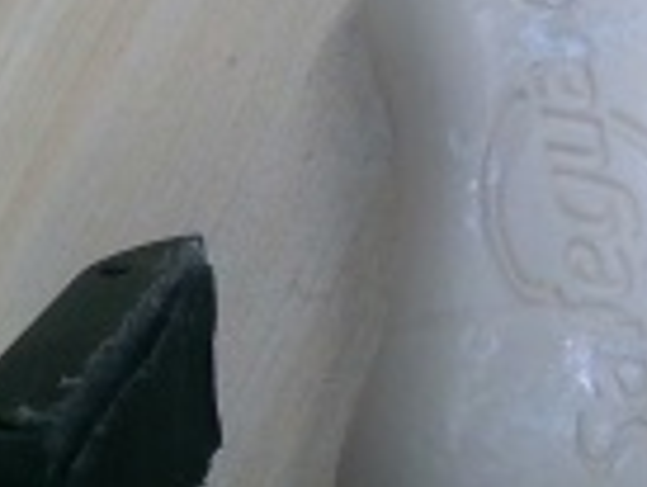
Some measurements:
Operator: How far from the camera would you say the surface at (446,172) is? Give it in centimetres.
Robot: 10.8 centimetres or so.
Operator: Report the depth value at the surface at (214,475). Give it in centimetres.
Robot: Close to 13.7 centimetres.
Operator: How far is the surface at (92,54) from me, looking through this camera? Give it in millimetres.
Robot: About 154 millimetres from the camera.
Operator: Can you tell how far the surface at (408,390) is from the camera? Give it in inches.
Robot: Around 4.1 inches.
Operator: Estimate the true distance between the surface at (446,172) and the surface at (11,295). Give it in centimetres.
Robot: Estimated: 7.0 centimetres.
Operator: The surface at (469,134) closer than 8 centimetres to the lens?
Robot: no
